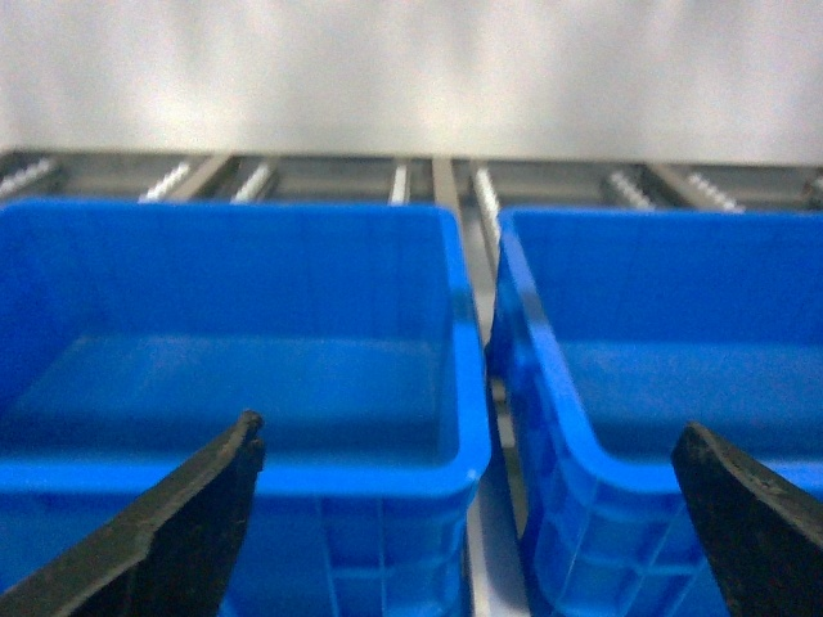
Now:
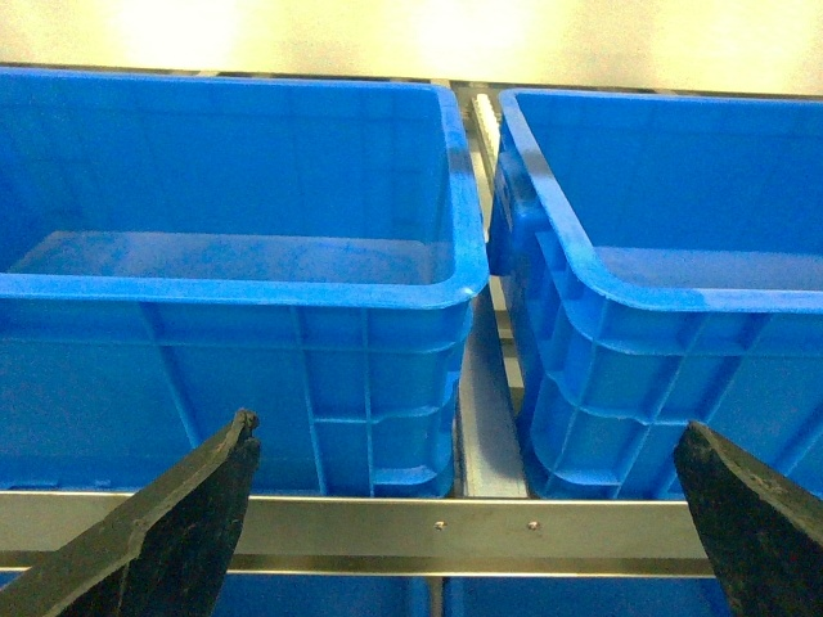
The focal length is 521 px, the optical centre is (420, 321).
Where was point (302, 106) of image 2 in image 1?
[314, 227]
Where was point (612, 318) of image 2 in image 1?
[603, 490]
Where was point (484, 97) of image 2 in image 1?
[483, 174]
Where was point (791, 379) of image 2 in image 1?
hidden
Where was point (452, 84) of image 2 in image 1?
[453, 164]
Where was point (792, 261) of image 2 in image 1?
[783, 352]
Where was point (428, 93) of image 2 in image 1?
[432, 217]
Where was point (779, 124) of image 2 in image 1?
[761, 232]
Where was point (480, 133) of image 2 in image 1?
[480, 209]
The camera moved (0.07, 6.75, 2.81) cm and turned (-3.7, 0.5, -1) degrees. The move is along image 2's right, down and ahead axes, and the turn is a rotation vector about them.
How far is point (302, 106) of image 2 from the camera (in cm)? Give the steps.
In image 1: (314, 227)
Lens distortion: small
With the camera's turn undone = (314, 227) rotated by (3.7, -0.5, 1) degrees = (310, 190)
Parallax in y = 190 - 106 = 84 px
Pixels from centre = 190 - 321 = -131 px
Depth = (focal length * move down - pixels from centre * move ahead) / parallax = (521 * 6.75 - (-131) * 2.81) / 84 = (3516.75 - (-368.11)) / 84 = 3884.86 / 84 = 46.2 cm
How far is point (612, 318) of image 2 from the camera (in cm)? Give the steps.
In image 1: (603, 490)
Lens distortion: small
With the camera's turn undone = (603, 490) rotated by (3.7, -0.5, 1) degrees = (592, 456)
Parallax in y = 456 - 318 = 138 px
Pixels from centre = 456 - 321 = 135 px
Depth = (focal length * move down - pixels from centre * move ahead) / parallax = (521 * 6.75 - 135 * 2.81) / 138 = (3516.75 - 379.35) / 138 = 3137.4 / 138 = 22.7 cm
